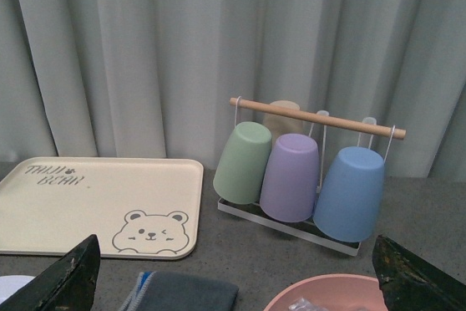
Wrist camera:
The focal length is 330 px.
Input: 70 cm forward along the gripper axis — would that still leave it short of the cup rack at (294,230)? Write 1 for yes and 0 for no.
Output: 0
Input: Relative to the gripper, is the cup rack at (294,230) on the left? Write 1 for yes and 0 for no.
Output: 0
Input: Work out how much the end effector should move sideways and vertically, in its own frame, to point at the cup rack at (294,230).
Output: right 13.1 cm, down 26.5 cm
